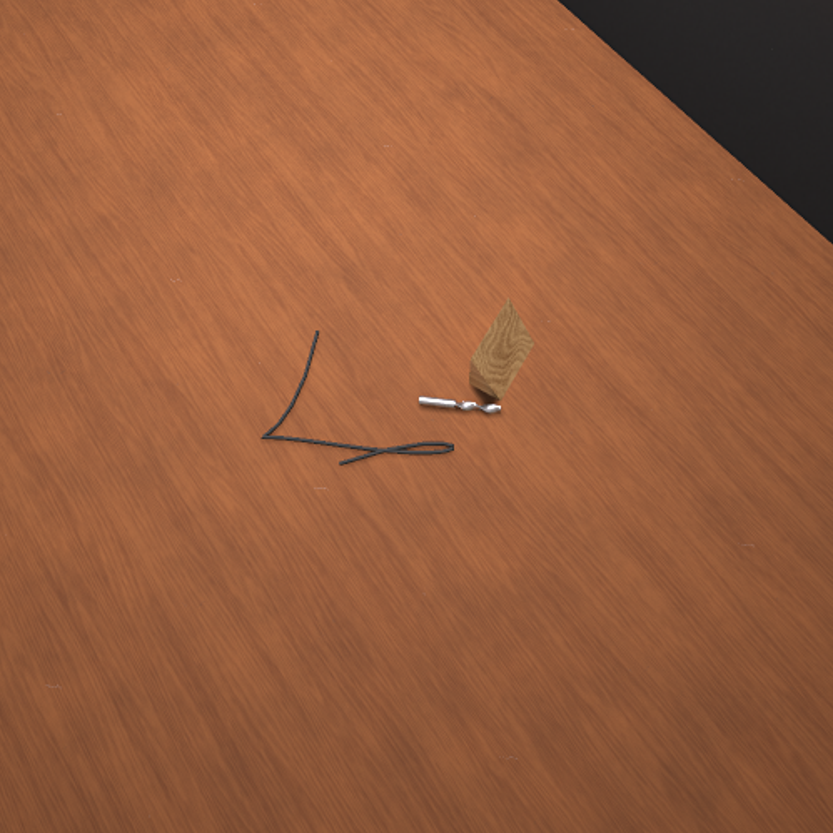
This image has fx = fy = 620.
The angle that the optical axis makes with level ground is 75°.
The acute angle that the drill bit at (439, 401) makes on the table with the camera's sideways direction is 8°.
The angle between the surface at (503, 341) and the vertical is 28°.
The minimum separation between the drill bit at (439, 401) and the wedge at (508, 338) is 0.7 cm.
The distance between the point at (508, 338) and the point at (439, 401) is 7.9 cm.
